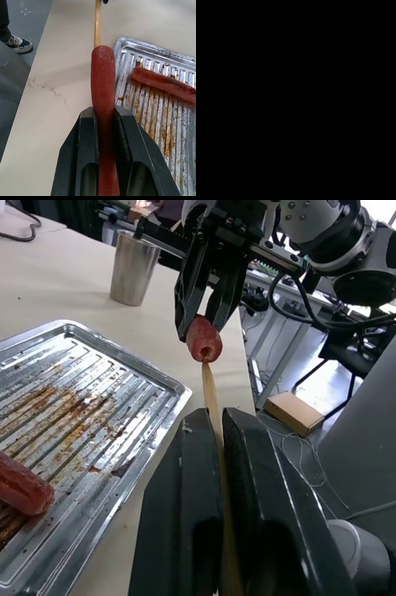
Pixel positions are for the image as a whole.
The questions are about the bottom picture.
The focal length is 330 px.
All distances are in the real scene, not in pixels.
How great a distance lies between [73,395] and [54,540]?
11.9cm

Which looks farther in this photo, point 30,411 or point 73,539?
point 30,411

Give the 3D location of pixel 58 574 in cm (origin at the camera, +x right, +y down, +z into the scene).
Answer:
(-6.2, 7.8, 13.9)

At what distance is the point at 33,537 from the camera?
0.150 m

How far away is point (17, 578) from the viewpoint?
0.133m

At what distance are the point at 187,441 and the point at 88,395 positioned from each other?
20.0 cm

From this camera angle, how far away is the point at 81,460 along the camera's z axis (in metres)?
0.198

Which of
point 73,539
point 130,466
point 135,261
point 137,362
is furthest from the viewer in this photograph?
point 135,261

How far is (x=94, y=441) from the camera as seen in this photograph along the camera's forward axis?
0.215m

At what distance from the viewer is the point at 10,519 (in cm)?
15.4

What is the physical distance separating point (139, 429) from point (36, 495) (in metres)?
0.096

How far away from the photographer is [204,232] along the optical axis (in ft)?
0.664

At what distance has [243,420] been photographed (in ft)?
0.267

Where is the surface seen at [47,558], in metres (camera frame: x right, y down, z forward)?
(-0.069, 0.073, 0.144)

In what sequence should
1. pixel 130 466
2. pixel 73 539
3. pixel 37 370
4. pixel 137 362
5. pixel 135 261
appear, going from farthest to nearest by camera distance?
pixel 135 261
pixel 137 362
pixel 37 370
pixel 130 466
pixel 73 539

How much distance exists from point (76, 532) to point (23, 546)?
0.023 m

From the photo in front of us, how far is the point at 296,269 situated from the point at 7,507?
22.0cm

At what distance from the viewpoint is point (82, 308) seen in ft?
1.306

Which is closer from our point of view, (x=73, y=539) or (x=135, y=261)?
(x=73, y=539)

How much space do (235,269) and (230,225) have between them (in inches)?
1.01

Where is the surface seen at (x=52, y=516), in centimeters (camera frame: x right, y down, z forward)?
(-7.4, 6.1, 16.1)

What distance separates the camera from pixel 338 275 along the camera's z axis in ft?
1.054
